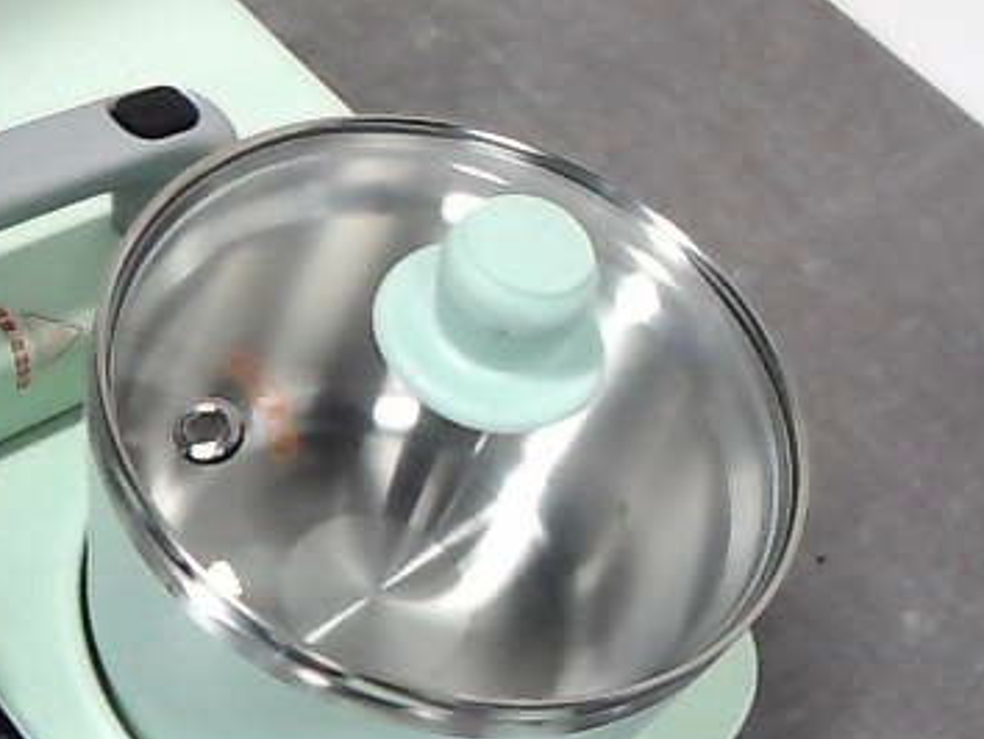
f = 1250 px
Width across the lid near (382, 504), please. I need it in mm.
Probably around 154 millimeters.
